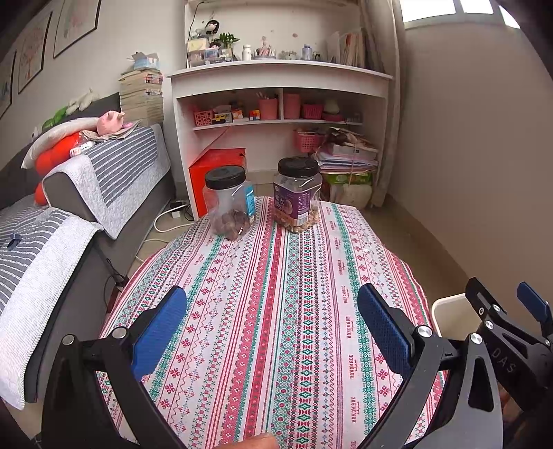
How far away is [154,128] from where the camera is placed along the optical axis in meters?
0.910

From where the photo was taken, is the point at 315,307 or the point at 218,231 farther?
the point at 218,231

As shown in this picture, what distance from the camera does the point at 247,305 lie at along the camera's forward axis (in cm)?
36.1

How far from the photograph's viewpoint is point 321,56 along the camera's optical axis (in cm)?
92.8

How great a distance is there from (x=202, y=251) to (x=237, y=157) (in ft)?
2.282

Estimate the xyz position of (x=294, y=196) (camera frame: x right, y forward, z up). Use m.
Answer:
(0.050, 0.473, 0.072)

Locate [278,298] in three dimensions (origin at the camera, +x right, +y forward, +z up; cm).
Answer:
(1.1, 37.3, -12.8)

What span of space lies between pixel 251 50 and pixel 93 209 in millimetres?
1129

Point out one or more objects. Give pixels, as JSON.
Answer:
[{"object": "window", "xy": [429, 8]}]

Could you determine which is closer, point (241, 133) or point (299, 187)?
point (299, 187)

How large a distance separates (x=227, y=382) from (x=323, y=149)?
1060 mm

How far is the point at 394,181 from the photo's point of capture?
103.2 cm

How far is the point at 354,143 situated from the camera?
937 millimetres

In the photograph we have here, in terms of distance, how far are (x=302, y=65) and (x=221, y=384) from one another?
3.310 ft

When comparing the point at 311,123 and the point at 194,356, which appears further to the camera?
the point at 311,123

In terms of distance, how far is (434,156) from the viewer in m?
0.700

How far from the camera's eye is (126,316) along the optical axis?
0.317 m

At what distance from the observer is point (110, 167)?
1.945 ft
